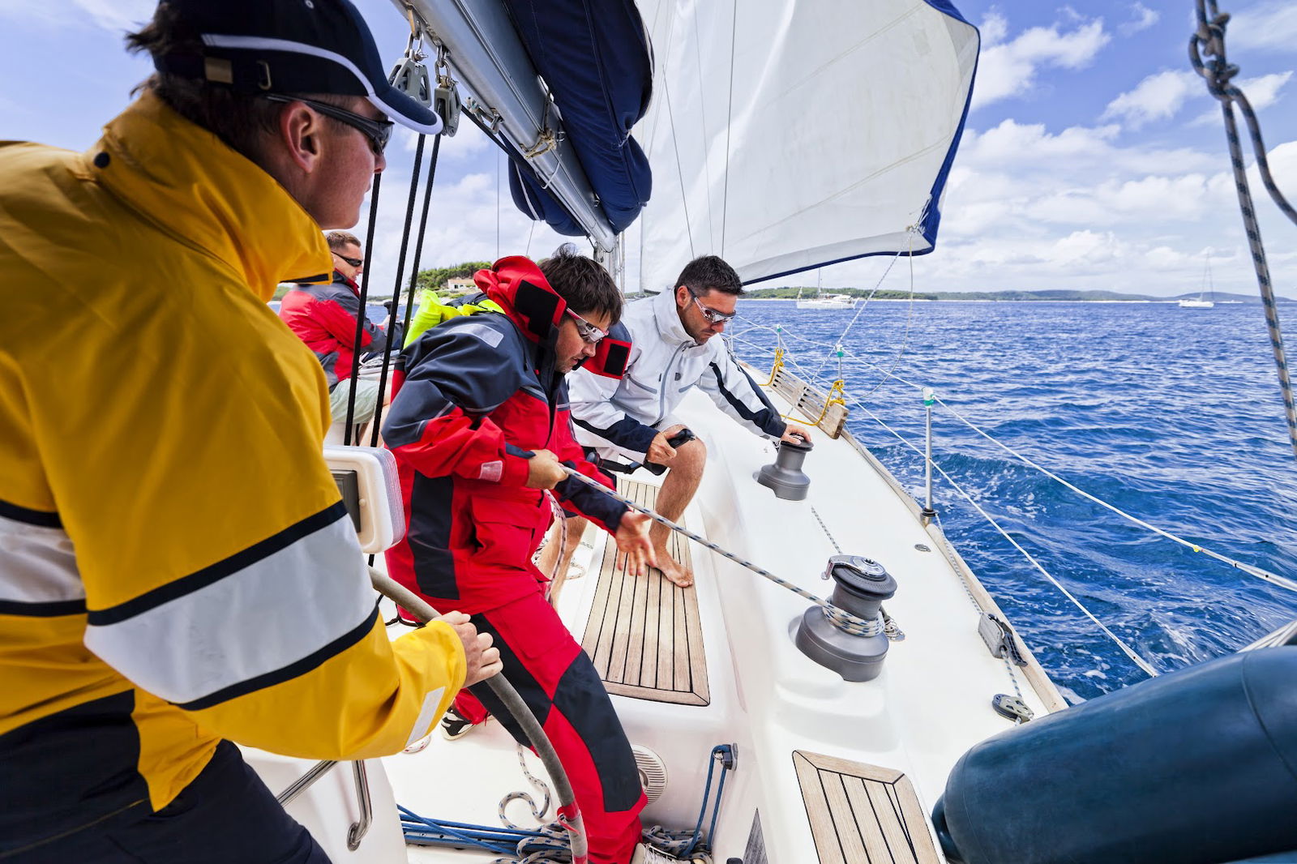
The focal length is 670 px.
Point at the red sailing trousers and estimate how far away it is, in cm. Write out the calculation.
Location: (566, 717)
Edge pixels: (503, 606), (633, 850)
Span in the image = sqrt((633 - 503)^2 + (850 - 606)^2) = 276 px
Physical span: about 68.0 cm
Depth = focal length * physical span / span in the image = 670 * 68.0 / 276 = 165.1 cm
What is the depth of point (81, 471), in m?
0.700
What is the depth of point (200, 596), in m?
0.736
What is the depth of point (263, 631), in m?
0.773
